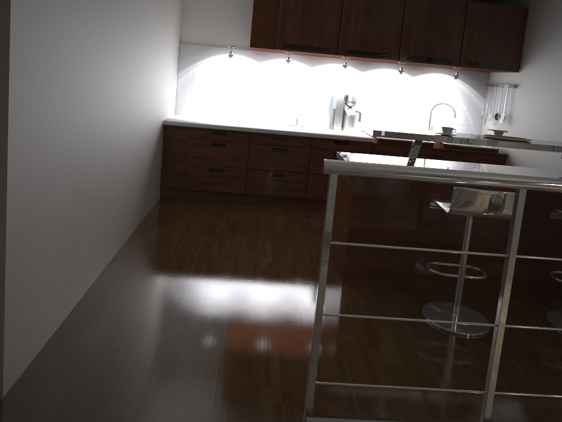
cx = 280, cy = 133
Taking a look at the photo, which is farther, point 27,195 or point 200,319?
point 200,319

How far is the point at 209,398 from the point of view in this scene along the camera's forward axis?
6.56ft

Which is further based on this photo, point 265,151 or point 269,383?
point 265,151

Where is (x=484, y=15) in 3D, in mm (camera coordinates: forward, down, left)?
(4739, -1171, -2005)

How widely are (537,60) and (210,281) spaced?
361 centimetres

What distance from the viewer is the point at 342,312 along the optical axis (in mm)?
2842

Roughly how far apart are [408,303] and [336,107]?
8.40 ft

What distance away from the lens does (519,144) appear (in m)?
3.00

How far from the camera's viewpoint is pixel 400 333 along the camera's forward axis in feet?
8.74

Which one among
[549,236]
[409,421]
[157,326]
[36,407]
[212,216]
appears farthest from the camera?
[212,216]

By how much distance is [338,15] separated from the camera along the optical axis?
4.68 meters

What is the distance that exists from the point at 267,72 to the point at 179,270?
2.72 metres

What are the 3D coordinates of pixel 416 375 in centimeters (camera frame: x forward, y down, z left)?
(229, 115, -64)

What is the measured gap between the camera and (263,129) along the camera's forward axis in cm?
476

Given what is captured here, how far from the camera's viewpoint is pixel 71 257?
2.52m

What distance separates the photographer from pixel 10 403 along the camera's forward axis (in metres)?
1.87

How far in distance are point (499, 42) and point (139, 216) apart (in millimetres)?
3799

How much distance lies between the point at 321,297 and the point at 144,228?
95.2 inches

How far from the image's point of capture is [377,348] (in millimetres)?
2494

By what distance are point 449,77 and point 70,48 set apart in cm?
430

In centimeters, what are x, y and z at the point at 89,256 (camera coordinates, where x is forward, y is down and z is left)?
(280, 71, 112)

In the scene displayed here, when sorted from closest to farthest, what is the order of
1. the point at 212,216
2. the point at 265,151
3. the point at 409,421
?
the point at 409,421
the point at 212,216
the point at 265,151

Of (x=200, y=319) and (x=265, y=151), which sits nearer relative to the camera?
(x=200, y=319)
